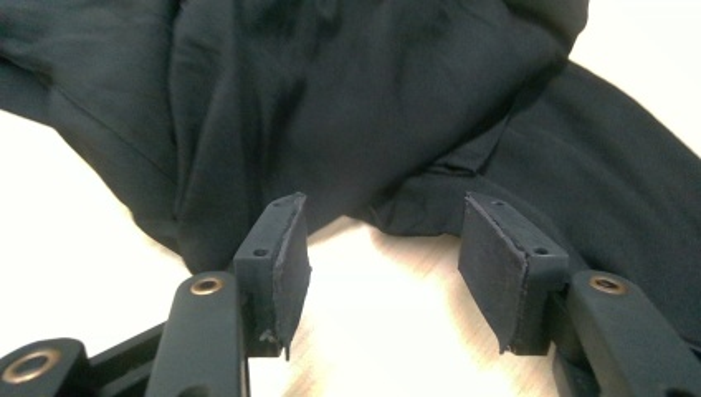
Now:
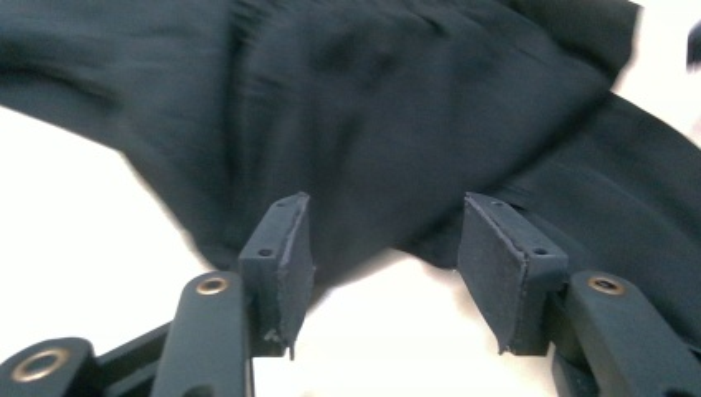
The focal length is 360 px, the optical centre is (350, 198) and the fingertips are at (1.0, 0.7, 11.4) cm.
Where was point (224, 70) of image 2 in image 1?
[160, 38]
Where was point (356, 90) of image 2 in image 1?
[293, 53]
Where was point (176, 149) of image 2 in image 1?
[112, 122]
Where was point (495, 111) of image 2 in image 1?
[443, 76]
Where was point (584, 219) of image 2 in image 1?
[532, 181]
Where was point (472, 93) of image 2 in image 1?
[418, 58]
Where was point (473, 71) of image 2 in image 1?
[419, 35]
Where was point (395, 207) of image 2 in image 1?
[346, 177]
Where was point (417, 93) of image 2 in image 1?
[360, 57]
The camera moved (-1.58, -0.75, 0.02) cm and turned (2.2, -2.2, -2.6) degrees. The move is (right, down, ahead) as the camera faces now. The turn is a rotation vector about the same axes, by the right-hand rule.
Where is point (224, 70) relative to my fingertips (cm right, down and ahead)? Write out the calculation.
Same point in image 1: (160, 38)
Lens distortion: small
Without the rotation = (160, 38) rotated by (-2.2, 2.2, 2.6) degrees = (187, 49)
Shift in x = 187 − 224 = -37 px
Pixels from centre = 187 − 350 = -163 px
Depth = (focal length × move right − pixels from centre × move ahead) ÷ shift = (360 × (-1.58) − (-163) × 0.02) ÷ (-37) = (-568.8 − (-3.26)) ÷ (-37) = -565.54 ÷ (-37) = 15.3 cm
Right of the camera = (x − centre x) × depth ÷ focal length = (224 − 350) × 15.3 ÷ 360 = -5.4 cm
Down from the camera = (y − centre y) × depth ÷ focal length = (70 − 198) × 15.3 ÷ 360 = -5.4 cm
Offset = (right, down, depth) − fingertips = (-5.4, -5.4, 15.3) − (1.0, 0.7, 11.4) = (-6.4, -6.1, 3.9) cm
Between the fingers? no
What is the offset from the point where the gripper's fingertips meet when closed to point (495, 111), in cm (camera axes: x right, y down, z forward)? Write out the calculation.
Same point in image 1: (443, 76)
Lens distortion: small
Without the rotation = (443, 76) rotated by (-2.2, 2.2, 2.6) degrees = (462, 95)
Shift in x = 462 − 495 = -33 px
Pixels from centre = 462 − 350 = 112 px
Depth = (focal length × move right − pixels from centre × move ahead) ÷ shift = (360 × (-1.58) − 112 × 0.02) ÷ (-33) = (-568.8 − 2.24) ÷ (-33) = -571.04 ÷ (-33) = 17.3 cm
Right of the camera = (x − centre x) × depth ÷ focal length = (495 − 350) × 17.3 ÷ 360 = 7.0 cm
Down from the camera = (y − centre y) × depth ÷ focal length = (111 − 198) × 17.3 ÷ 360 = -4.2 cm
Offset = (right, down, depth) − fingertips = (7.0, -4.2, 17.3) − (1.0, 0.7, 11.4) = (6.0, -4.9, 5.9) cm
Between the fingers? no
